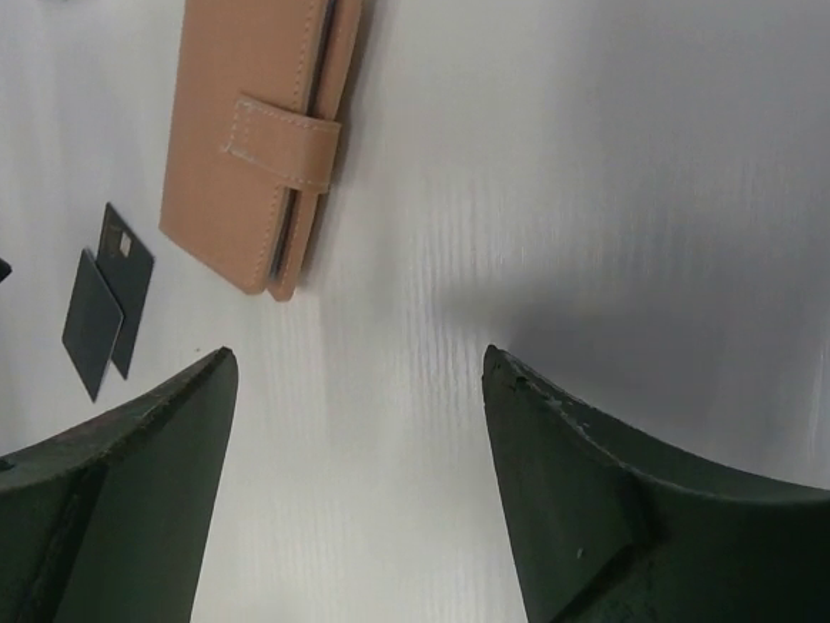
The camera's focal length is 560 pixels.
Operator: Numbering them 1 and 2 from the left in this photo, which gets number 1, the dark card @ 124,260 or the wallet @ 270,20?
[1] the wallet
[2] the dark card
Robot: [2] the dark card
Operator: To touch the wallet @ 270,20 and then the dark card @ 124,260, should the gripper travel to the right or left?
[1] right
[2] left
Robot: [2] left
Operator: If detections are sorted by top-left-origin y in descending order, which comes first, the wallet @ 270,20 or the dark card @ 124,260?
[1] the wallet
[2] the dark card
Robot: [2] the dark card
